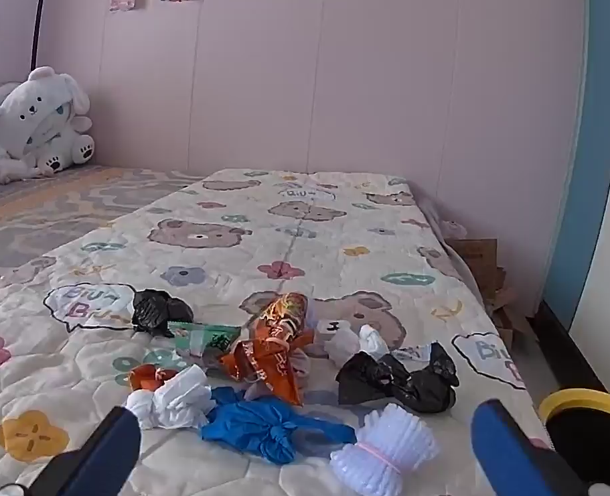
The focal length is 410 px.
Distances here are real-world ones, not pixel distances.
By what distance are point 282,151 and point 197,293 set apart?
138.2 centimetres

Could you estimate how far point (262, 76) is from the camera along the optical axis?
1812mm

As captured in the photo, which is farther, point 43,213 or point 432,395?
point 43,213

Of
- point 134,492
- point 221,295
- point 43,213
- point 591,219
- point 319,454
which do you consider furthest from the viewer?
point 591,219

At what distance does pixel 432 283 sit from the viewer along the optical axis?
74.5 cm

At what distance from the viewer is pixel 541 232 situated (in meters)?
1.727

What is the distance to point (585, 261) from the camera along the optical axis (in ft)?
4.552

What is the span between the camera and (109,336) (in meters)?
0.477

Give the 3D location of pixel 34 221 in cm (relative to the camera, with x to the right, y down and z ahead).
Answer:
(-81.4, -10.1, 105.0)

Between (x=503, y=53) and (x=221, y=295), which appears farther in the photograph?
(x=503, y=53)

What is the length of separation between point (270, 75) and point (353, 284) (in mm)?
1416

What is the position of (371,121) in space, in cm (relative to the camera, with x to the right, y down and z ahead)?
(29.5, -57.1, 177.5)

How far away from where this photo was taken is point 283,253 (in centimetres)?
84.4

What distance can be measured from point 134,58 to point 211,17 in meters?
0.475

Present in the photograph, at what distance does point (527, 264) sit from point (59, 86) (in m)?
2.515

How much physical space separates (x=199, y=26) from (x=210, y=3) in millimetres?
135

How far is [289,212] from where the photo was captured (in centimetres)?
123.4

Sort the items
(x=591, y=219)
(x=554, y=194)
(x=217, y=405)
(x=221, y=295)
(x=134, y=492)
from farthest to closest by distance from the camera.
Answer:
1. (x=554, y=194)
2. (x=591, y=219)
3. (x=221, y=295)
4. (x=217, y=405)
5. (x=134, y=492)

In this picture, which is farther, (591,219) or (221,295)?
(591,219)

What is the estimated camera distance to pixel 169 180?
68.71 inches

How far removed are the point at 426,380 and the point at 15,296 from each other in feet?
1.965

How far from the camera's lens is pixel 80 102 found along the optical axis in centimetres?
186.8

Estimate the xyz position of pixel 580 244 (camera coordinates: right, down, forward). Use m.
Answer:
(1.156, -0.046, 1.450)
